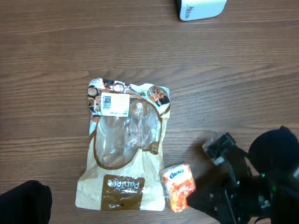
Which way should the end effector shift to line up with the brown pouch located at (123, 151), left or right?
Left.
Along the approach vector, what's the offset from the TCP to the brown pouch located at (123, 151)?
27.4 centimetres.
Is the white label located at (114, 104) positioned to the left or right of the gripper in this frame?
Left.
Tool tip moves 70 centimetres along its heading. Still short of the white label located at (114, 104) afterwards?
No.
